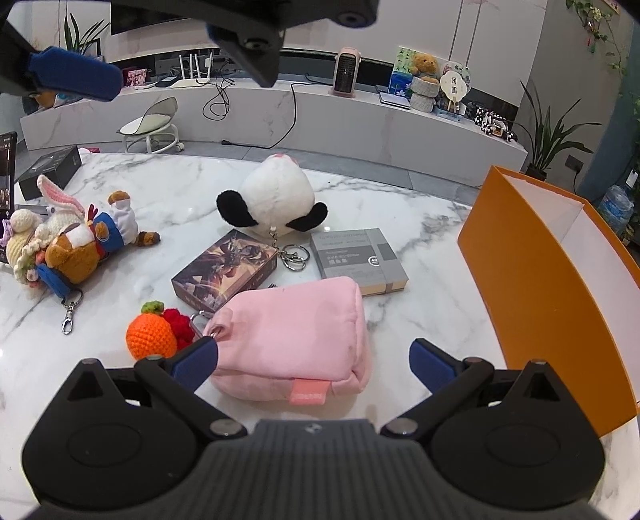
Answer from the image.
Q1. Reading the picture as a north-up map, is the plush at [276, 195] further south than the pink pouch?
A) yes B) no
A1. B) no

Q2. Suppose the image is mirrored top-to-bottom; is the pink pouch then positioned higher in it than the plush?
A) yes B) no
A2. A) yes

